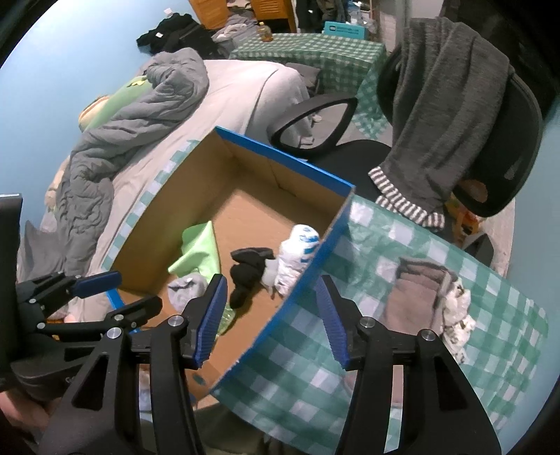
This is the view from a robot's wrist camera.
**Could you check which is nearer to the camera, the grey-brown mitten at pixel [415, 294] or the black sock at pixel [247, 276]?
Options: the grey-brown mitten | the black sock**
the grey-brown mitten

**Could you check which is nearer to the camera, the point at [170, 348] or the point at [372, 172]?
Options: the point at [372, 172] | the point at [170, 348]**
the point at [170, 348]

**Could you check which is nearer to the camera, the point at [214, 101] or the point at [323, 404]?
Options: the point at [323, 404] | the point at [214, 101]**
the point at [323, 404]

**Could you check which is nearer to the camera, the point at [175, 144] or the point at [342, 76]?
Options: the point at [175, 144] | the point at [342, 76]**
the point at [175, 144]

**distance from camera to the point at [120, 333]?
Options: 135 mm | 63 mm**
63 mm

